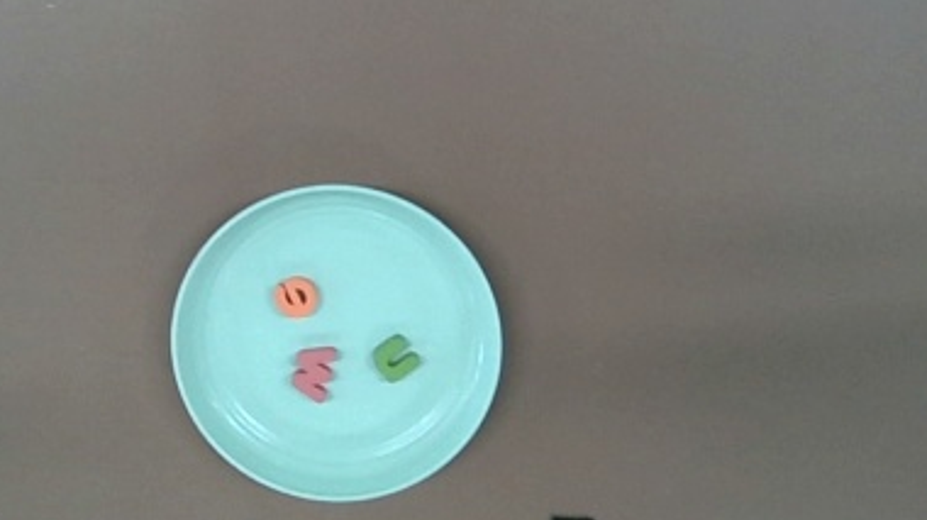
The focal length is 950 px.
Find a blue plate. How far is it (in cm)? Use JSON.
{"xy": [391, 269], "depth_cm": 57.5}
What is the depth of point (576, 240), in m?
0.570
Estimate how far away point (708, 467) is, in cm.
59.0
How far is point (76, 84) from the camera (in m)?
0.571
